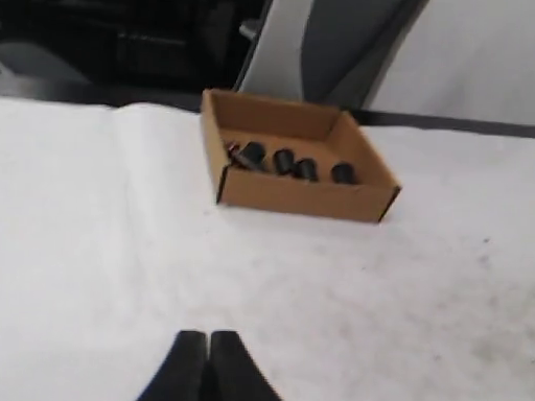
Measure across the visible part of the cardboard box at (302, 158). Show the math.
True size ≈ 16.6 cm
Edges: (205, 144), (390, 171)
Apparent size = sqrt((390 - 205)^2 + (171 - 144)^2) = 187 px
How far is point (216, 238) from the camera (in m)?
0.392
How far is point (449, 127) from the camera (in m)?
0.699
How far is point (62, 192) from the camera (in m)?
0.400
